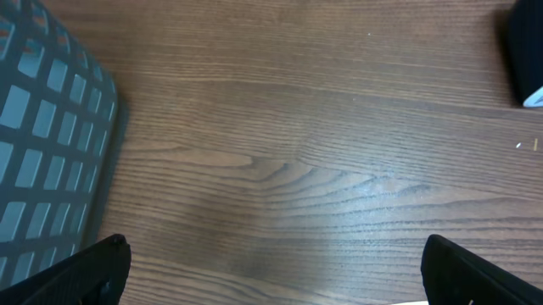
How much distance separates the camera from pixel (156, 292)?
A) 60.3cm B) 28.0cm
B
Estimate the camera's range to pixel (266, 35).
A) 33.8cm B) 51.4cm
A
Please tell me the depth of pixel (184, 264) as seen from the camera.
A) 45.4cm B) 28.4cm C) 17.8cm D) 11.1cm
B
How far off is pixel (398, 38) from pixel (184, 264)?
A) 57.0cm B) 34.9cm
B
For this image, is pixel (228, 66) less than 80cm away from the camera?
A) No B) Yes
B
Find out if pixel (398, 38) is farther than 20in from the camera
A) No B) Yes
A
